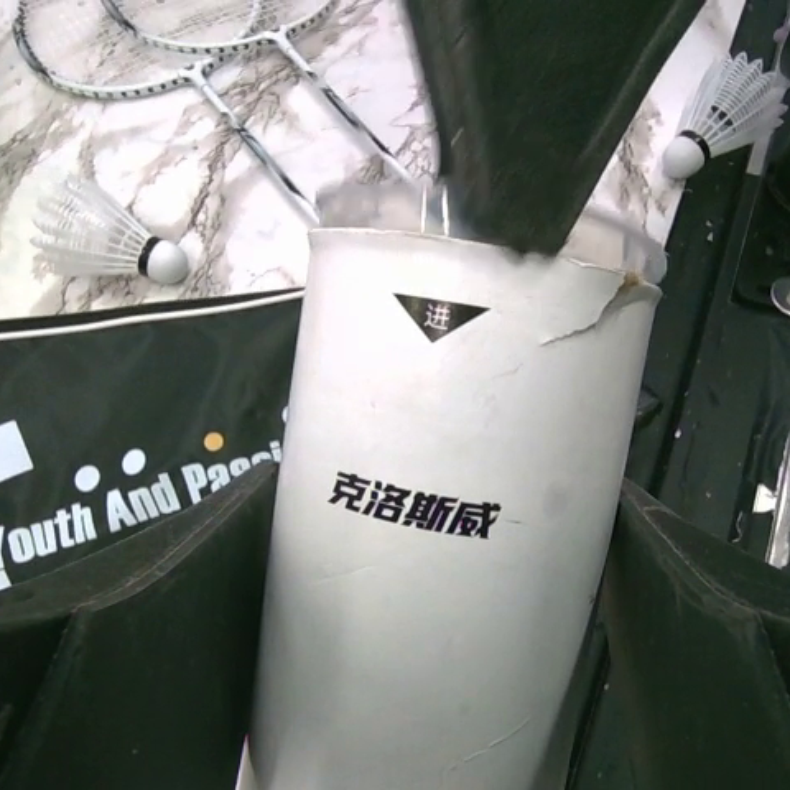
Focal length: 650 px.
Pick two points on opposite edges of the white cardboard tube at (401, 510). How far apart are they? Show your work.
Actual size ≈ 5.5 cm
Edges: (278, 494), (608, 538)
Apparent size = √((608 - 278)² + (538 - 494)²) = 333 px
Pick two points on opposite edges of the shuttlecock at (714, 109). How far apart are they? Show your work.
Actual size ≈ 5.2 cm
Edges: (701, 83), (735, 149)
Apparent size = √((735 - 701)² + (149 - 83)²) = 74 px
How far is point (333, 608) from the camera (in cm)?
9.7
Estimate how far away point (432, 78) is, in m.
0.08
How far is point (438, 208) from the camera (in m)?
0.09
